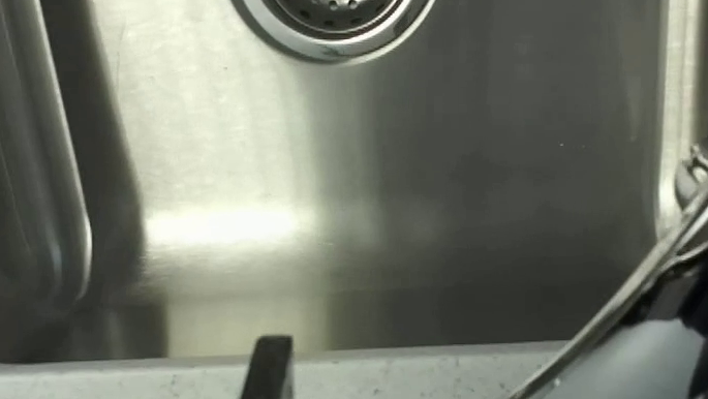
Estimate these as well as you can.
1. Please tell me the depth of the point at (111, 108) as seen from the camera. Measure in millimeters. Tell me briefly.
That's 442mm.
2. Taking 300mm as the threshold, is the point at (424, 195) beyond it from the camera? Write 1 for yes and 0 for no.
1
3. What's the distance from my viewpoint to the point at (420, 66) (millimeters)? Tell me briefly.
About 434mm from the camera.
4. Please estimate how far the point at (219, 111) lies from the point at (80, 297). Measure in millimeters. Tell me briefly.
136mm
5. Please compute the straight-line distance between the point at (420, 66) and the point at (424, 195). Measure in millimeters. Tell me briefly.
Looks like 74mm.
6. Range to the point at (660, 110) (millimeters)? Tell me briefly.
The point at (660, 110) sits about 413mm away.
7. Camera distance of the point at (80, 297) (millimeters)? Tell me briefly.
Approximately 439mm.
